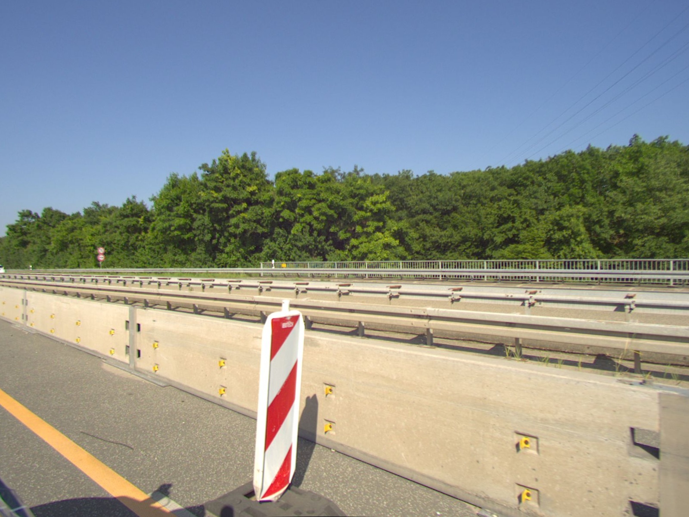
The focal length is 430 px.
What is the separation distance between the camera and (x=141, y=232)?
47212mm

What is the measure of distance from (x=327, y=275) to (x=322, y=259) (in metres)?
7.75

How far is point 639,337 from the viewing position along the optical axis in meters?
4.88

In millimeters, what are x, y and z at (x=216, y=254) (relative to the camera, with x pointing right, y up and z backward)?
(-11580, 306, -38222)

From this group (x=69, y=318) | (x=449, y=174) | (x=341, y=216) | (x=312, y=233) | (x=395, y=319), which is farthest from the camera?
(x=449, y=174)

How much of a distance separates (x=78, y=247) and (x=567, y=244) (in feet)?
217

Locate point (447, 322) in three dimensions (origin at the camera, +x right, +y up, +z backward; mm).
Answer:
(1476, -892, -6289)

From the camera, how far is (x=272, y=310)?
848 centimetres

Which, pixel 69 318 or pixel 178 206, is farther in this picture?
pixel 178 206

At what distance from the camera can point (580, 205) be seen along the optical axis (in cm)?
3637

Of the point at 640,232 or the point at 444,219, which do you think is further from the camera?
the point at 444,219

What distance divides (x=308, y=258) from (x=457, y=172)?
23.9 metres

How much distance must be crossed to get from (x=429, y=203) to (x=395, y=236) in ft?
53.4

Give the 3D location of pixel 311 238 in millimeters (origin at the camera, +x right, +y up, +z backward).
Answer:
(-2639, 1506, -33725)

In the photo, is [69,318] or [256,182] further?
[256,182]

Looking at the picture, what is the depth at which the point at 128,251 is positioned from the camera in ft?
155

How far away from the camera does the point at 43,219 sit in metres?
67.0

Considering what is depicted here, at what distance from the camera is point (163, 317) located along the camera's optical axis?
1093 cm

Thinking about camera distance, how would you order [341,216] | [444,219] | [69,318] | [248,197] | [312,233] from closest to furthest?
[69,318], [312,233], [248,197], [341,216], [444,219]

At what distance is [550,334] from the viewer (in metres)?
5.42

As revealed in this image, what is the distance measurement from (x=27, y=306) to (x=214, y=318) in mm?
4069

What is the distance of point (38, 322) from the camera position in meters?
8.74

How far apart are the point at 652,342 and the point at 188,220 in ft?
144
